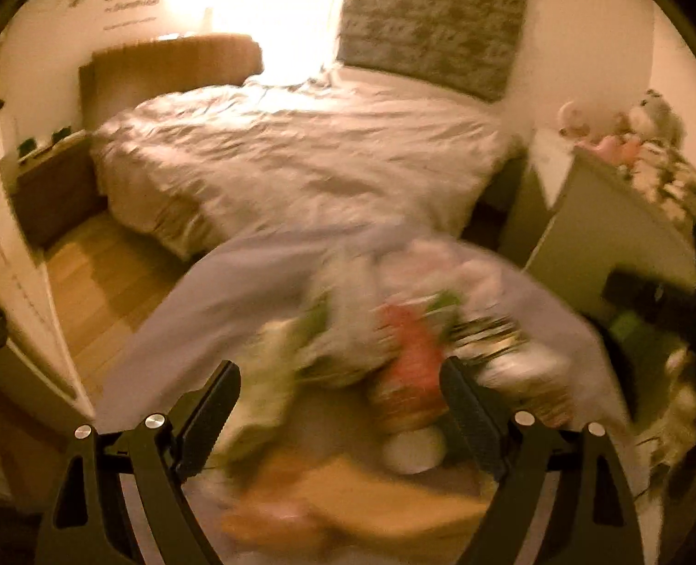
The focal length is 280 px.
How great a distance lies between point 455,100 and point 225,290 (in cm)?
177.7

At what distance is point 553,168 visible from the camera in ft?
2.058

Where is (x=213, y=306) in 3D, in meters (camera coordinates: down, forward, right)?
(0.021, 0.229, -0.118)

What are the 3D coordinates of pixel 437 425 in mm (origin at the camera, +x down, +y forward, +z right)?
(102, 177, 65)

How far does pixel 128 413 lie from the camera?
14.4 cm

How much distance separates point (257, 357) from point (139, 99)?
213.1 cm

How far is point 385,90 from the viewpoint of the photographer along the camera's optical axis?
1.585m

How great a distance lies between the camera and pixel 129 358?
0.176m

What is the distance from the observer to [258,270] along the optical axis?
0.267 m

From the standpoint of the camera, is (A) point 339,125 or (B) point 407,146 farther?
(A) point 339,125

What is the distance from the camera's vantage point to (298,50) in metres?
1.697

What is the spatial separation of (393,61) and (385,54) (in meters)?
0.079

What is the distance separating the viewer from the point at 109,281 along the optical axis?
87.1 cm

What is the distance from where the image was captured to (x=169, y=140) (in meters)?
0.938

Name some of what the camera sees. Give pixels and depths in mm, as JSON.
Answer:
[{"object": "pale lilac trash bag", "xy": [217, 303], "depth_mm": 232}, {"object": "red packet", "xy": [413, 358], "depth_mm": 178}, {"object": "white round lid", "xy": [413, 450], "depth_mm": 170}, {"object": "bed", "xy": [300, 156], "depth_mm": 696}, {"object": "greenish-white wrapper", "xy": [273, 372], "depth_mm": 184}]

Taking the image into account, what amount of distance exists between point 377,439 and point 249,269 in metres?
0.192

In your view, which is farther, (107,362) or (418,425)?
(107,362)
